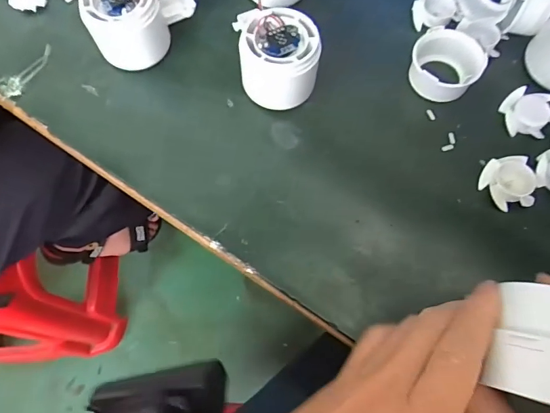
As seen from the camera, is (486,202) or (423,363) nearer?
(423,363)

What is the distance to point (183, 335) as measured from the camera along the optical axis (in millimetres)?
956

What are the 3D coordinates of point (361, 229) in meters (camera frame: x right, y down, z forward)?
(0.062, 0.017, 0.296)

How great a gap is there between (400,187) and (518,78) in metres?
0.138

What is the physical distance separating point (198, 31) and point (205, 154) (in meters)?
0.117

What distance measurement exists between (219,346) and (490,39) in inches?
30.70

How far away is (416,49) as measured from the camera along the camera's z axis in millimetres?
325

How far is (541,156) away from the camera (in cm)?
31.0

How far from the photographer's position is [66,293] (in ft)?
3.402

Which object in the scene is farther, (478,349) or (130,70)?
(130,70)

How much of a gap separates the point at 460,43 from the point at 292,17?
0.449 feet

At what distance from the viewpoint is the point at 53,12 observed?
1.234 ft

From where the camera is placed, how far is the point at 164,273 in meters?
0.998

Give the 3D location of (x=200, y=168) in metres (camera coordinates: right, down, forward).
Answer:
(-0.058, -0.030, 0.322)

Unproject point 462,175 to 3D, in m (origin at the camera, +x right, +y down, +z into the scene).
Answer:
(0.141, -0.023, 0.310)

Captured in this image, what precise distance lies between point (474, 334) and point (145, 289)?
3.061 feet

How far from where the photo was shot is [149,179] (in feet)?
1.043

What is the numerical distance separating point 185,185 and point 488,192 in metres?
0.225

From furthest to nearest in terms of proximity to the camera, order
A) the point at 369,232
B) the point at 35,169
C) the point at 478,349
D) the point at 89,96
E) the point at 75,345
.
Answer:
1. the point at 75,345
2. the point at 35,169
3. the point at 89,96
4. the point at 369,232
5. the point at 478,349

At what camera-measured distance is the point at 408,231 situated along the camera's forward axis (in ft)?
0.961

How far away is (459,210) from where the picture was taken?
300 millimetres

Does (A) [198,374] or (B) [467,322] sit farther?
(A) [198,374]

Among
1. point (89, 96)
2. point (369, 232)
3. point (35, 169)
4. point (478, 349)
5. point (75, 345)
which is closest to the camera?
point (478, 349)
